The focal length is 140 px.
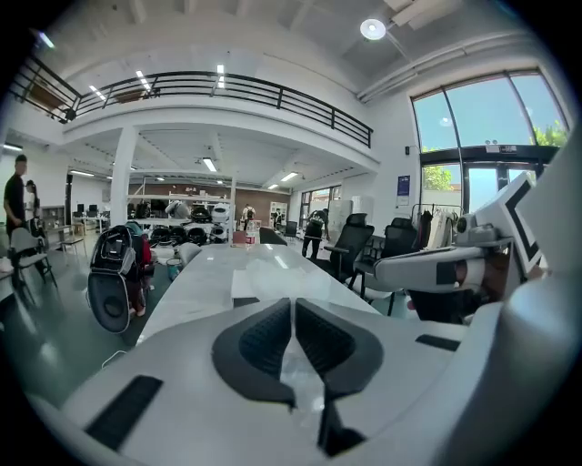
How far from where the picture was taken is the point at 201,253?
0.76 metres

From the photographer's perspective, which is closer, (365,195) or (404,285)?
(404,285)

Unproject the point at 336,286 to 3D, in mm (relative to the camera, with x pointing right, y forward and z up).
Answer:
(196, 547, -231)

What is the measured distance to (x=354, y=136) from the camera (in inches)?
111.95

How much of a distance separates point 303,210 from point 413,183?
3.60 meters

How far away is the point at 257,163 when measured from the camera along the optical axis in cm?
400.9

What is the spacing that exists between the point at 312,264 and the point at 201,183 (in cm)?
524.8

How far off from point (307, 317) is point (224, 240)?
2372mm

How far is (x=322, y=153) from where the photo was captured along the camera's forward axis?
2601 mm

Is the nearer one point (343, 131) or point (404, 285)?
point (404, 285)

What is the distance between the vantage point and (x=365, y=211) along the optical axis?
3.23m

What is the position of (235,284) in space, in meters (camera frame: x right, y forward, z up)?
(-0.157, 0.356, -0.147)

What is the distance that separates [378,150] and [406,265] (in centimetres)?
418.0

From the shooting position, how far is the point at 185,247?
715 millimetres

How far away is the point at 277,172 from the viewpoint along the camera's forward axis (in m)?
4.62

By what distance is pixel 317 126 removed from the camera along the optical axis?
2.22 metres

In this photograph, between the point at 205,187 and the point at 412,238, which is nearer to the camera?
the point at 412,238

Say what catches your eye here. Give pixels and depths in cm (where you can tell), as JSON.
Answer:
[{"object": "box", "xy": [242, 286], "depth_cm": 36.0}, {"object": "wad", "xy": [302, 371]}]
